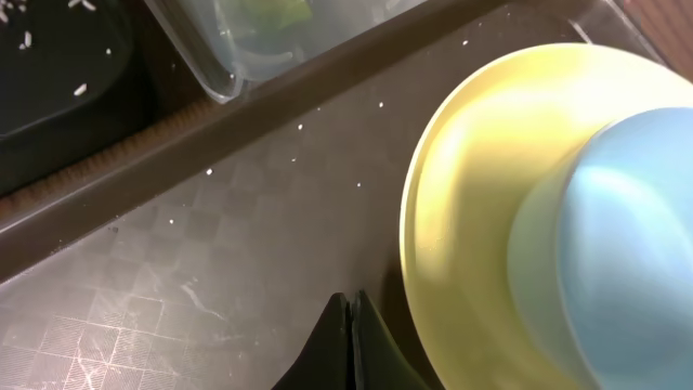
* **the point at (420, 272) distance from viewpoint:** 14.6 cm
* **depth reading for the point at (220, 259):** 14.3 cm
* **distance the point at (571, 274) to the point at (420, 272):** 7.3 cm
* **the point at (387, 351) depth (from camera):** 6.2 cm
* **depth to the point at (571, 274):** 15.9 cm
